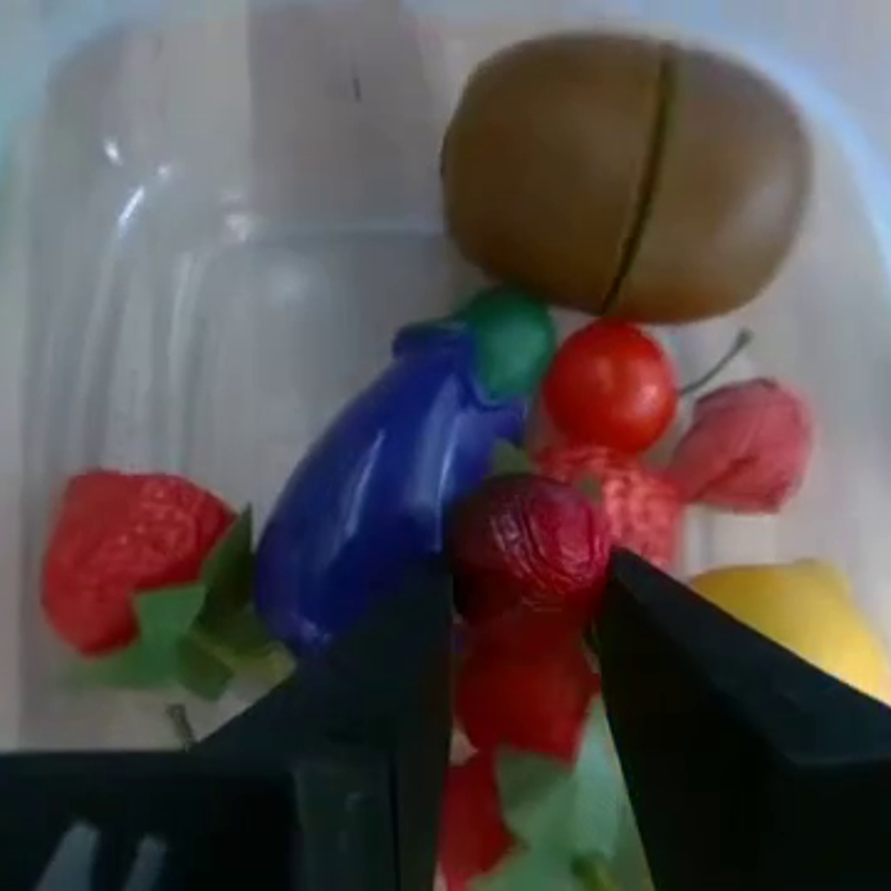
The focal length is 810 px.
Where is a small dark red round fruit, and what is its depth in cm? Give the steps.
Position in the image: (610, 397)
Endpoints: (547, 373), (676, 396)
Size in pixels = √((676 - 547)² + (396 - 373)²) = 131 px
Actual size ≈ 2.3 cm
Depth = focal length · actual size / size in pixels = 810 · 2.3 / 131 = 14.2 cm
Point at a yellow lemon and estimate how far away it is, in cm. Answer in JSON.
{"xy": [785, 597], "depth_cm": 12.4}
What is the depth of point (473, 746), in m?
0.105
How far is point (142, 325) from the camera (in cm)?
15.5
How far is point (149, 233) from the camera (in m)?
0.159
